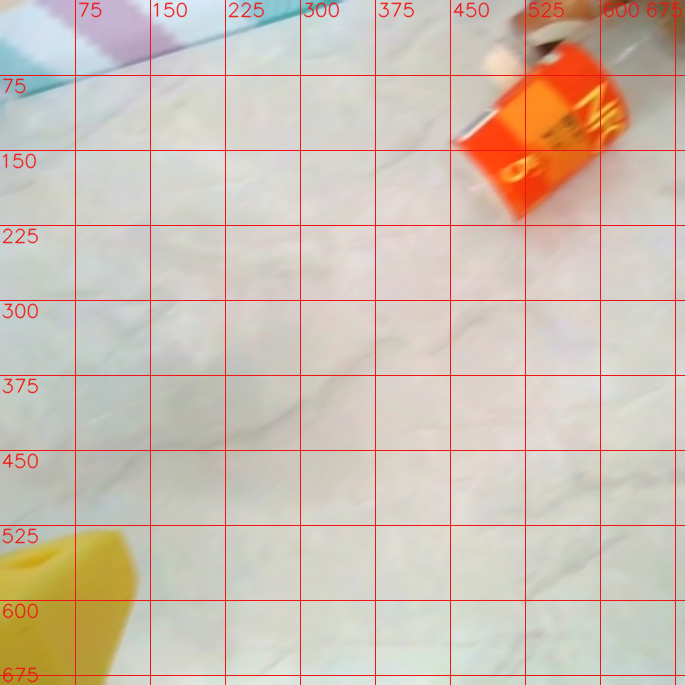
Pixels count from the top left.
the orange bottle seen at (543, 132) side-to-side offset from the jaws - Right: 6.9cm.
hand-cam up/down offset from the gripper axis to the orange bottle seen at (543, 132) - Up: 4.5cm.
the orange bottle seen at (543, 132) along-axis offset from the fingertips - 22.9cm.
